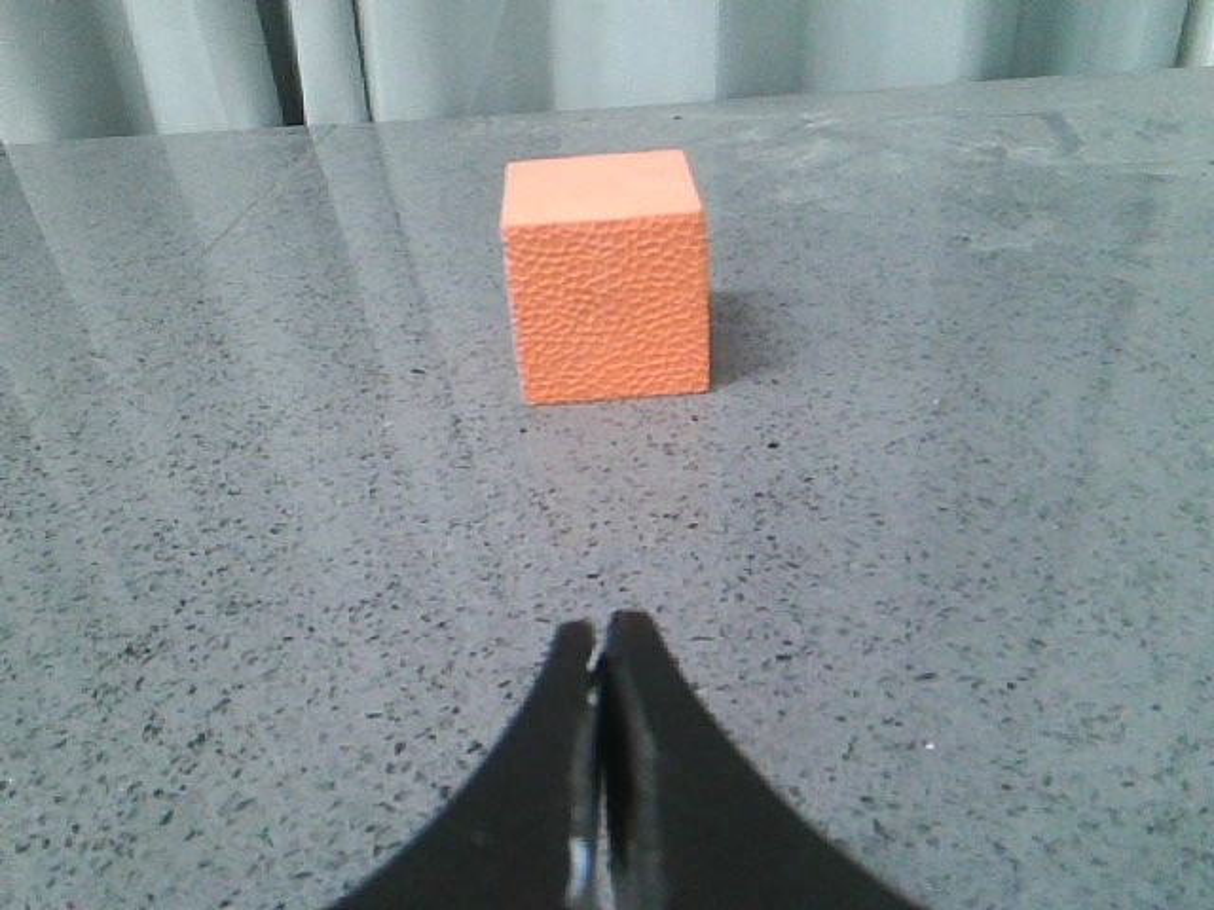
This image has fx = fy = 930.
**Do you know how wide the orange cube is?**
About 0.058 metres.

